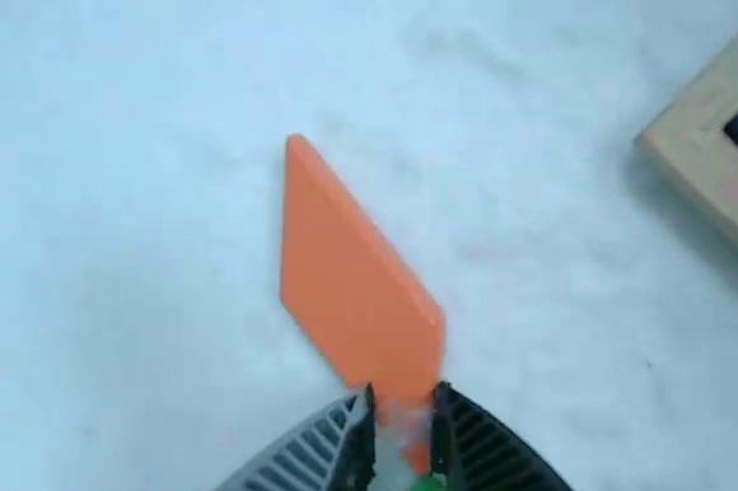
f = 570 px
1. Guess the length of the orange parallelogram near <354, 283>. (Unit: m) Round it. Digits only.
0.05
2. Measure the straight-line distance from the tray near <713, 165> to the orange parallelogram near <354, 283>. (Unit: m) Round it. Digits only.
0.07
